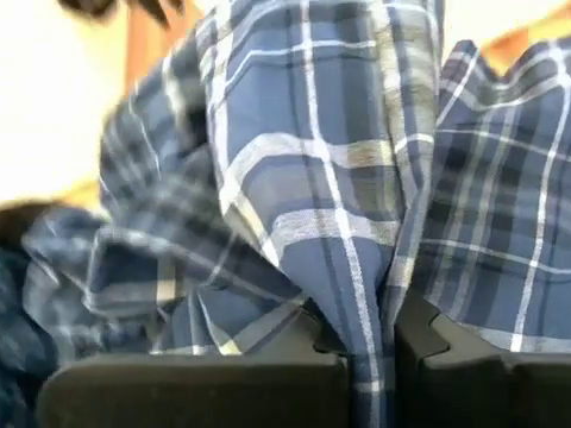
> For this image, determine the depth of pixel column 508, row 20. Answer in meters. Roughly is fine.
0.29 meters
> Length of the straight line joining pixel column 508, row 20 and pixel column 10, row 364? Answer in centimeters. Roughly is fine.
42 centimeters
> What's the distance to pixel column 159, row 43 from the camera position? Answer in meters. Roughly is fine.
0.43 meters
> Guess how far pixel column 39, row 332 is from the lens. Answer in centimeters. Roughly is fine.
25 centimeters
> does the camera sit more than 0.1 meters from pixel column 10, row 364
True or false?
true
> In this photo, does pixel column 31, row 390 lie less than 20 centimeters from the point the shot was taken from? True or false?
false
